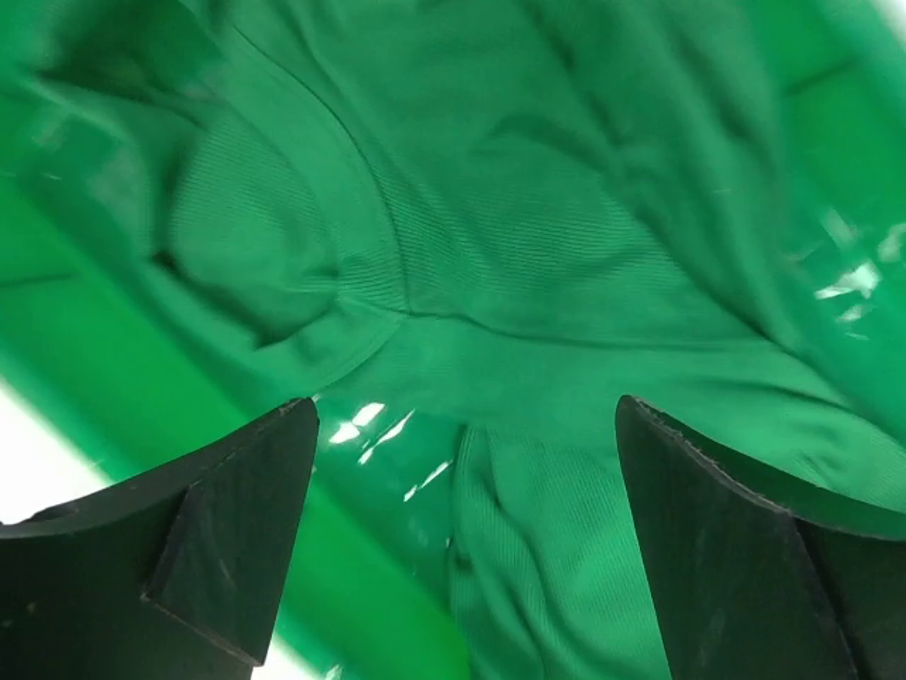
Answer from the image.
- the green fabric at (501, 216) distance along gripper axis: 0.080 metres
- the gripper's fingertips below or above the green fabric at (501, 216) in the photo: below
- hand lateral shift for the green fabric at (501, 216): 0.013 metres right
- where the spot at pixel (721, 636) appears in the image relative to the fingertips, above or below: below
